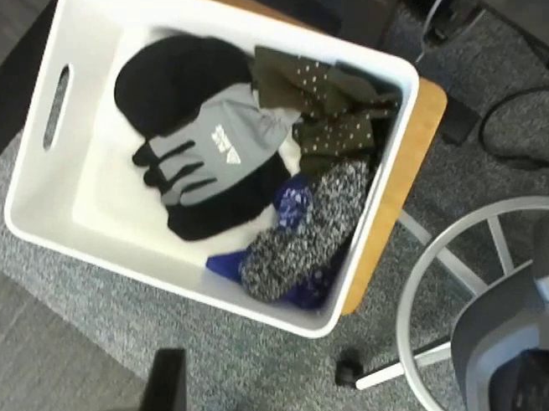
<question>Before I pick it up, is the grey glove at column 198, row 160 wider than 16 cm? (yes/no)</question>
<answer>no</answer>
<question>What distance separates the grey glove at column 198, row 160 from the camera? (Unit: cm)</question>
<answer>75.1</answer>
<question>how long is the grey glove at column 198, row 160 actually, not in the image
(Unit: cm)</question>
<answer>17.1</answer>
